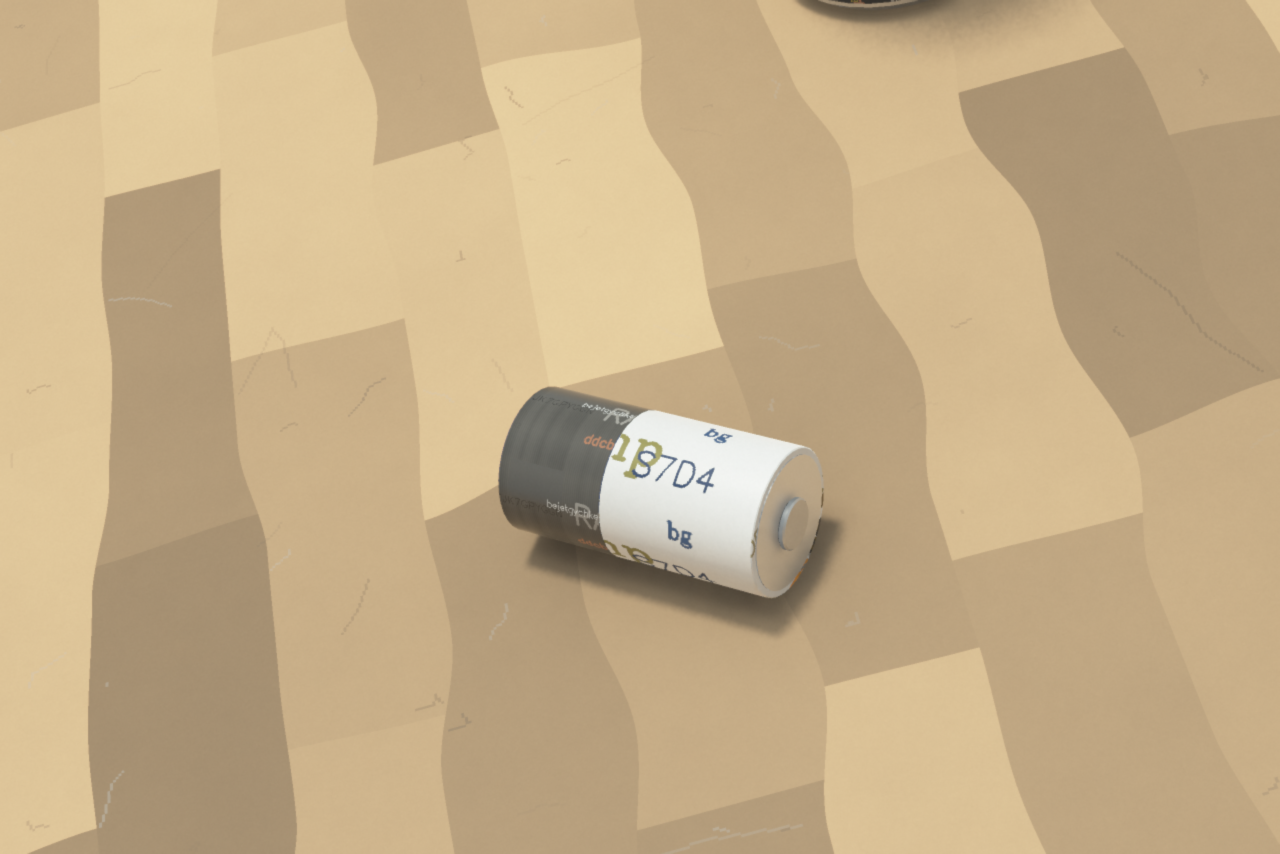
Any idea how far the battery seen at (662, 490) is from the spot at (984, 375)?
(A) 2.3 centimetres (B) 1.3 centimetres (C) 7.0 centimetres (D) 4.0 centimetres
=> C
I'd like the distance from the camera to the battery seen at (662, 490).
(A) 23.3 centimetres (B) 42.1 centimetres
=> B
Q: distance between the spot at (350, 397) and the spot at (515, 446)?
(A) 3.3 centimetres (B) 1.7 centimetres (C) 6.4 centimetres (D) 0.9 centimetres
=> C
